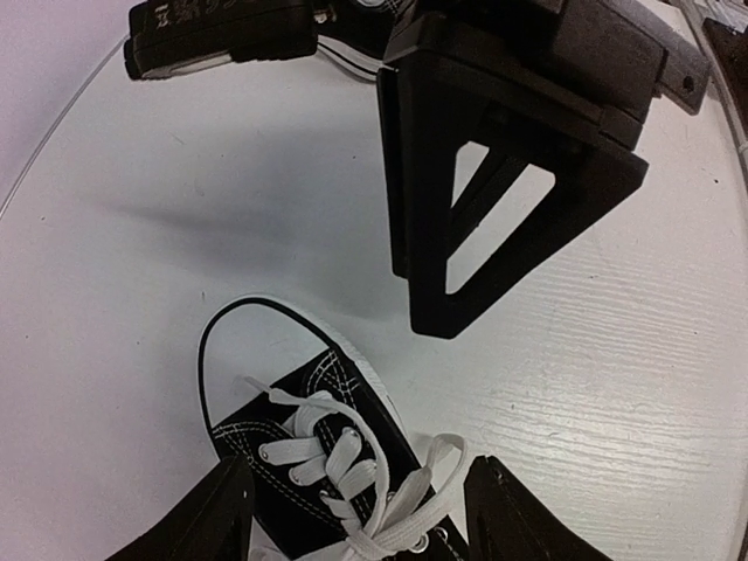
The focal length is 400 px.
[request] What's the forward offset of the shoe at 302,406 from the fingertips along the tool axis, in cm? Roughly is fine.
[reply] 5 centimeters.
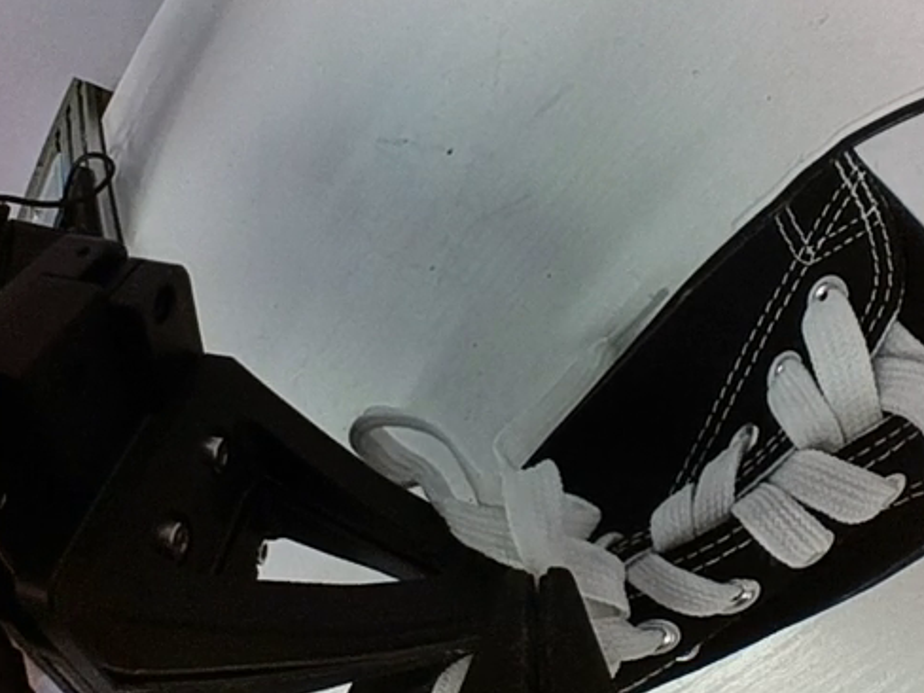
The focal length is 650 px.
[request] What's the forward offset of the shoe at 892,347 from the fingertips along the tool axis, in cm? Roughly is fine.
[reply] 3 centimeters.
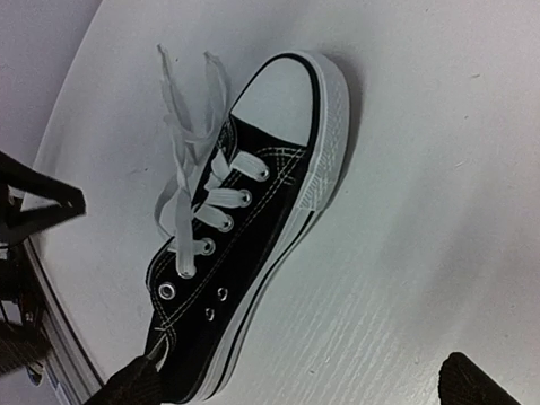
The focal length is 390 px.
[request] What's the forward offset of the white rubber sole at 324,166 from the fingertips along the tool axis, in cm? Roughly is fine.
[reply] 13 centimeters.
